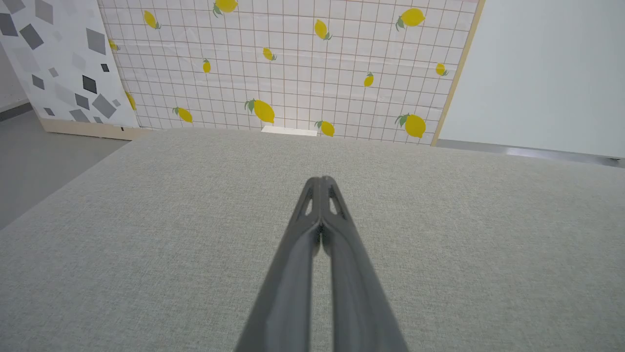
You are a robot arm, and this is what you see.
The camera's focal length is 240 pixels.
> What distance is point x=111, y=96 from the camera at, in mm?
997 mm
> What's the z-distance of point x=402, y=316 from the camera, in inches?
7.0 in
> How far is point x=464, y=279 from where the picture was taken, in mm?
202 mm
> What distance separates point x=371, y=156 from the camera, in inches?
15.0 in
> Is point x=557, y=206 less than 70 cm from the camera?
yes
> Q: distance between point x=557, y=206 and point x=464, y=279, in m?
0.207 m
